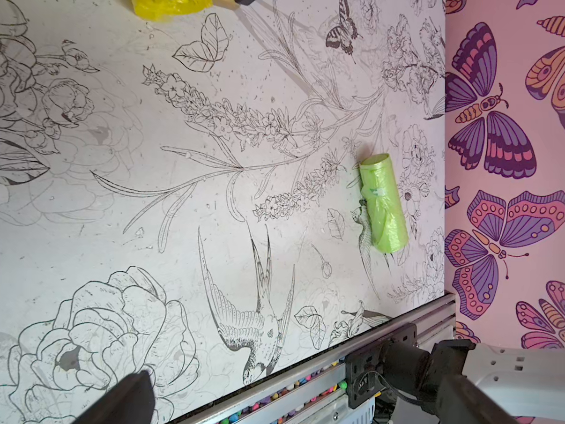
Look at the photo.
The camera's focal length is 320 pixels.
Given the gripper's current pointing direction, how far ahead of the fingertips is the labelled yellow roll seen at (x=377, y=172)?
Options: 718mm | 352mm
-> 352mm
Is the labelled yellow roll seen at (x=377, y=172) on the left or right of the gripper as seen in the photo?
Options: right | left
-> right
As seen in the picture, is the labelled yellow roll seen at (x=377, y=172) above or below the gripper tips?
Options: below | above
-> above
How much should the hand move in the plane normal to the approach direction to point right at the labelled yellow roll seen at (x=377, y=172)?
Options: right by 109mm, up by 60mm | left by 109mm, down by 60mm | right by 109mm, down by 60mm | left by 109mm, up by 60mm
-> right by 109mm, down by 60mm
